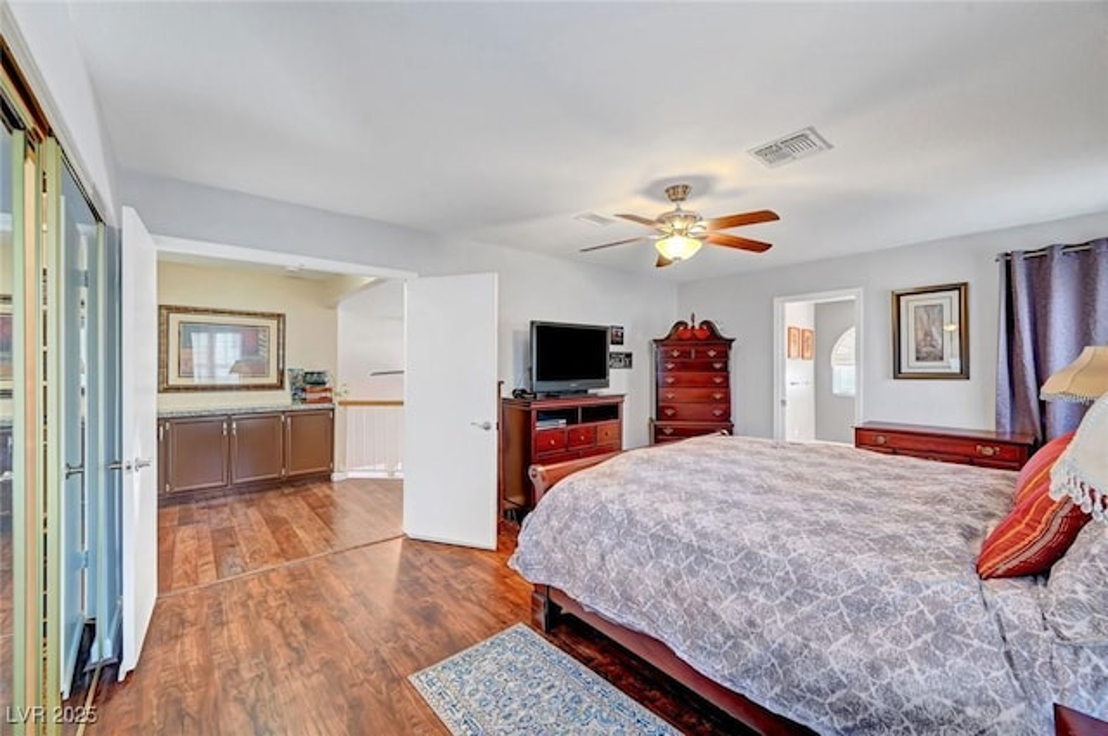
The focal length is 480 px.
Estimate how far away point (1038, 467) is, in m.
1.781
